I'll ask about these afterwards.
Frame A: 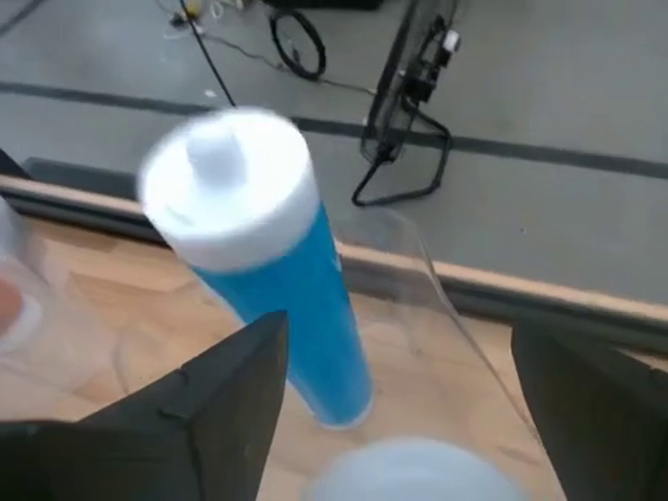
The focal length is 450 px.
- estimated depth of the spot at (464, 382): 30 centimeters.
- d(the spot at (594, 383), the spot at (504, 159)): 156 centimeters.
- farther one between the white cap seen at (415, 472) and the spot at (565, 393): The white cap seen at (415, 472).
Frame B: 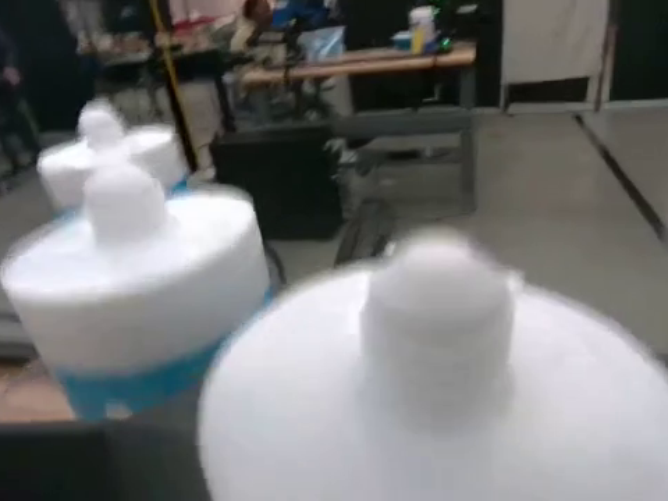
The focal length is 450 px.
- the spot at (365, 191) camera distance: 297 centimeters.
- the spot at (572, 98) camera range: 416 centimeters.
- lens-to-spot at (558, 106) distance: 422 centimeters.
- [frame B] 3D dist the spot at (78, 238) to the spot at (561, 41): 488 centimeters.
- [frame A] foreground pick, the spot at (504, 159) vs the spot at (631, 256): The spot at (631, 256).
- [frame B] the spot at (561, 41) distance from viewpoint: 402 centimeters.
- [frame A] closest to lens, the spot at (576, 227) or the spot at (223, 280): The spot at (223, 280).
